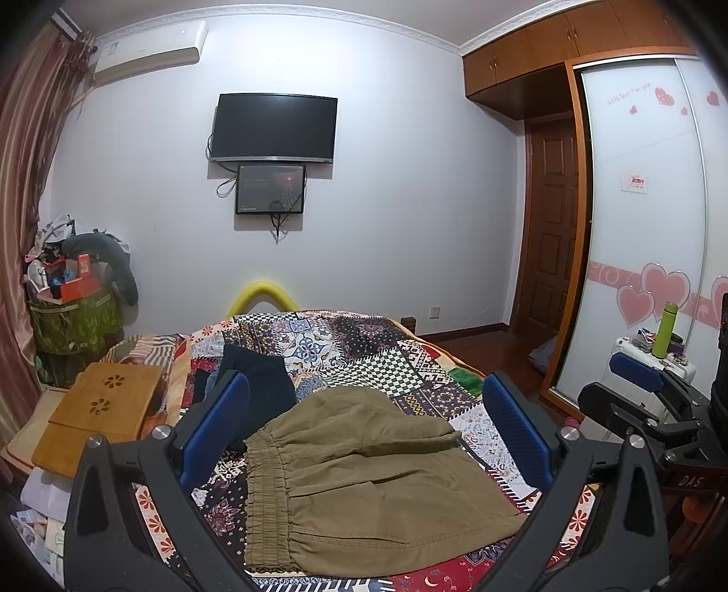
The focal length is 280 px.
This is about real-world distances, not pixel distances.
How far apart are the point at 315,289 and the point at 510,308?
1.86 metres

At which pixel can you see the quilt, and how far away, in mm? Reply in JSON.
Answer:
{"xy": [355, 346], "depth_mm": 903}

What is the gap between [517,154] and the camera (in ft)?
6.90

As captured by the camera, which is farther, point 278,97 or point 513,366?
point 513,366

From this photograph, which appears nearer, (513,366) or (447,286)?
(513,366)

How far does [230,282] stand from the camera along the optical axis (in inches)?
61.95

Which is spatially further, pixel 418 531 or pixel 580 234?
pixel 580 234

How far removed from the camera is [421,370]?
30.63 inches

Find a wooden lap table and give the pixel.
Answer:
(100, 419)

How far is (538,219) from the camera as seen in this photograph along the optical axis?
2.04m

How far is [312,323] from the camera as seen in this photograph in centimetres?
99.9

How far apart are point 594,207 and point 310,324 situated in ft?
4.97

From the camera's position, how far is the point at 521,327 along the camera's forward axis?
230.9 cm

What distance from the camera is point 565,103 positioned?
133.4 cm

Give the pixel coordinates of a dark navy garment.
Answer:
(255,392)

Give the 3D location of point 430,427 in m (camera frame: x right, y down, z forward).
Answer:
(0.125, 0.258, 0.483)

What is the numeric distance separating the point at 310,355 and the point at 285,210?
97.6 cm

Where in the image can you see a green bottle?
[665,328]

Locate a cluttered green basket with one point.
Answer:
(73,319)

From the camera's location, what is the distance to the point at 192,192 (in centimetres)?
134.6

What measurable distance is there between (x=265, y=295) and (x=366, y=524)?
5.157 ft

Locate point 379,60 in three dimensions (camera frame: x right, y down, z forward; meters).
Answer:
(0.103, -1.646, 1.471)
